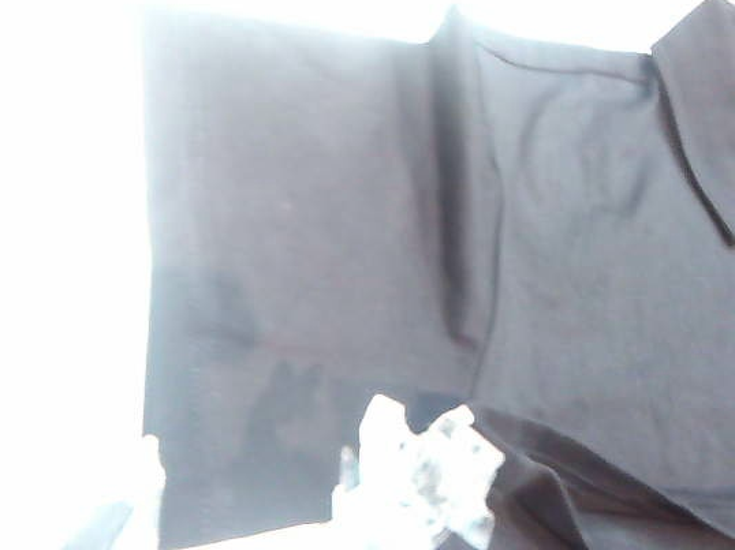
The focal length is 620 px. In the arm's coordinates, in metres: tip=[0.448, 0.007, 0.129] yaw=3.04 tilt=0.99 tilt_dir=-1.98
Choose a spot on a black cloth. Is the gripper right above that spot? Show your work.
Black cloth: at (481, 216)
Going straight down, the gripper lands at: (130, 481)
Error right in the image ≈ 0.130 m
Error up in the image ≈ 0.108 m
Image right, in the arm's axes = (cos(yaw), sin(yaw)) = (cos(3.04), sin(3.04)) = (-0.995, 0.101)
Image up, in the arm's axes = (-sin(yaw), cos(yaw)) = (-0.101, -0.995)
Move = error right * image right + error up * image up = 0.130 * (-0.995, 0.101) + 0.108 * (-0.101, -0.995) = (-0.140, -0.094) m
New position = tip + move = (0.448, 0.007) + (-0.140, -0.094) = (0.308, -0.087) m
Length of the move = sqrt((-0.140)^2 + (-0.094)^2) = 0.169 m
Lined up (within 0.02 m)? 0.169 >= 0.02, so no
